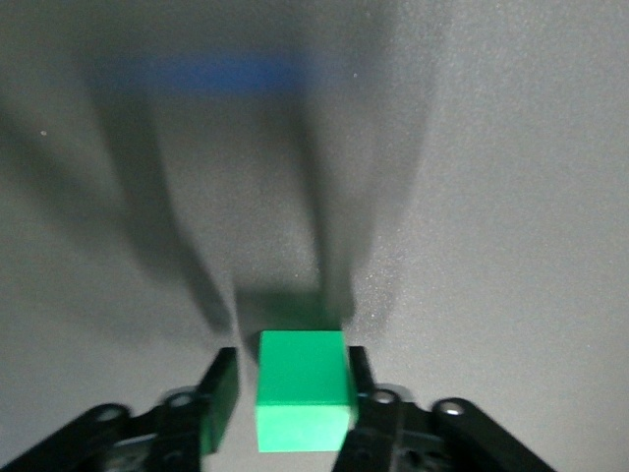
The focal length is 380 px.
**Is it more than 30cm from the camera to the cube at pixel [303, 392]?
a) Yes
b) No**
b

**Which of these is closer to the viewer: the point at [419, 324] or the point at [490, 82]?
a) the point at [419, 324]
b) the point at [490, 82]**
b

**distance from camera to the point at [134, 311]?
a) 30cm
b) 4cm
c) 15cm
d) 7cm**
c

